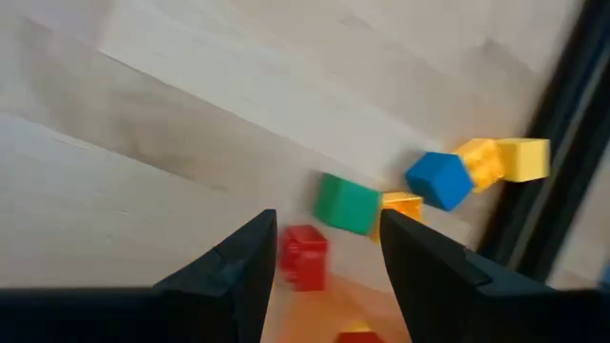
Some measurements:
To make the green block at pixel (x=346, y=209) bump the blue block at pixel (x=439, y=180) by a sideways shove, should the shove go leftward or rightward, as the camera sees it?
rightward
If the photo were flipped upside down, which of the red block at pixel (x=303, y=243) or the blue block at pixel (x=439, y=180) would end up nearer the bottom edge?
the blue block
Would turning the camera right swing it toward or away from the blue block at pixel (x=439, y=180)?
toward
